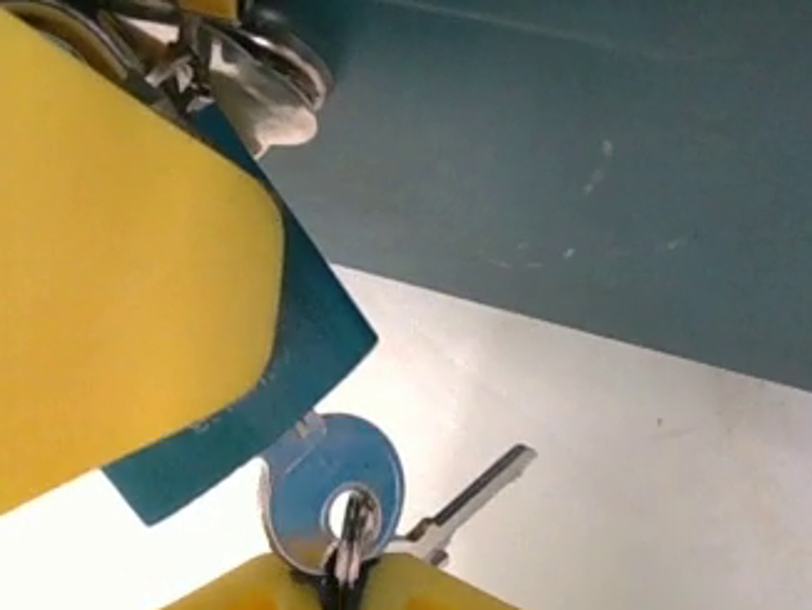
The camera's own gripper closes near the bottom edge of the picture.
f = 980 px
Estimate the camera's range to the thin grey metal key seen at (339, 479). (in cm) Tell me briefly.
=> Roughly 8.5 cm.
Estimate the camera's range to the tiny padlock seen at (272, 372). (in cm) Tell me briefly.
=> Roughly 7.9 cm.
Looking at this wrist-camera photo, should the end effector go up or down to be pointed right at the tiny padlock seen at (272, 372)? Tell me briefly.
=> In the picture, up.
